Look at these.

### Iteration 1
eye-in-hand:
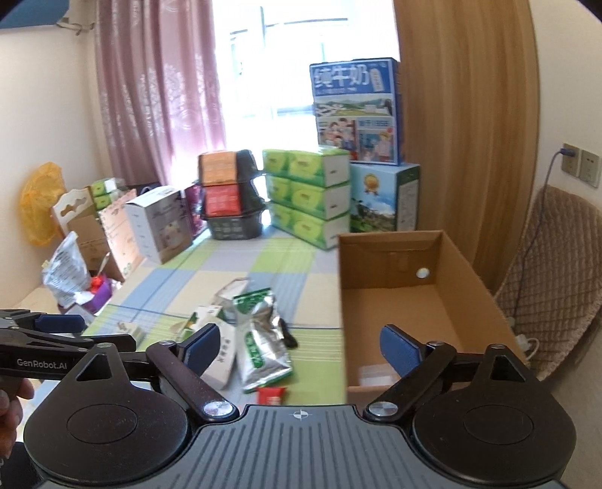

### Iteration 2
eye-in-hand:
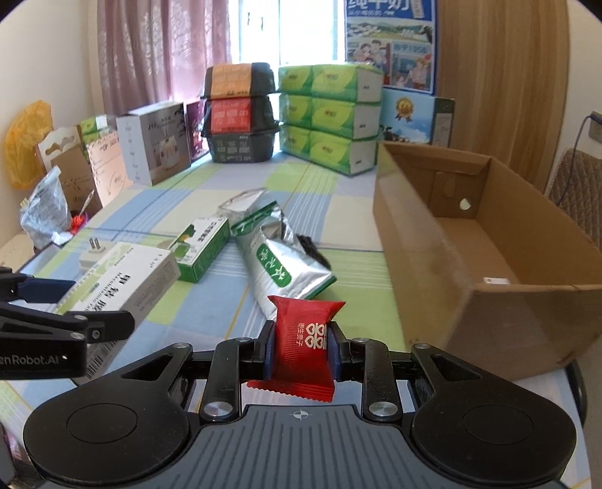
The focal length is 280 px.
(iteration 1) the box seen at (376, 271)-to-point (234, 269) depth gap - 144 mm
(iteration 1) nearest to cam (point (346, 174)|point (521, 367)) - point (521, 367)
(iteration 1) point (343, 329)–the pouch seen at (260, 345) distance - 153 mm
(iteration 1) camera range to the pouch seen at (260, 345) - 420 mm
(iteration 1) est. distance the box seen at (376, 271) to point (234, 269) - 345 mm
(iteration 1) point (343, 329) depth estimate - 486 mm
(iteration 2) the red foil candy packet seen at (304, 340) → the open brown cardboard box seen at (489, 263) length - 364 mm
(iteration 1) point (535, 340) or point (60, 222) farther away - point (60, 222)
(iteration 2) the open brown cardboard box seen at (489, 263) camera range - 356 mm
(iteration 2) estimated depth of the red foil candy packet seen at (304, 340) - 128 mm
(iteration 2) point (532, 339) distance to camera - 162 mm
